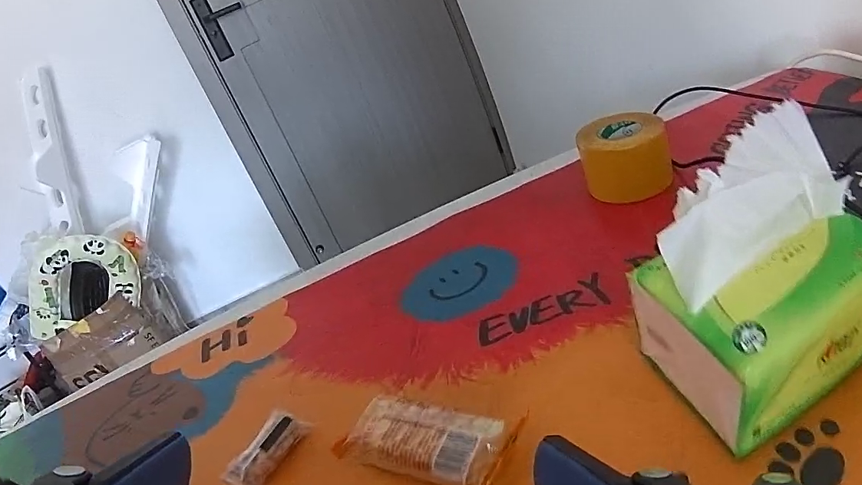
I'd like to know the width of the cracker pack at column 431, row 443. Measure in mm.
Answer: 40
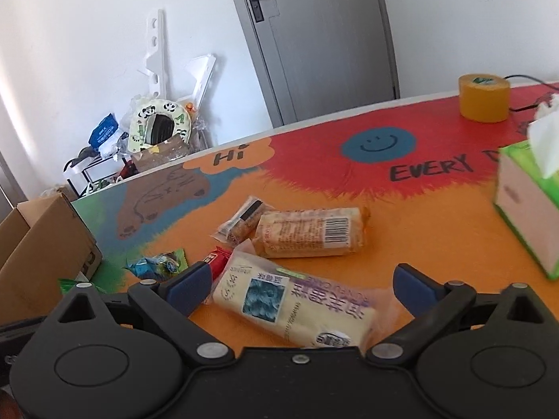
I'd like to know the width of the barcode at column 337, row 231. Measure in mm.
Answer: 19
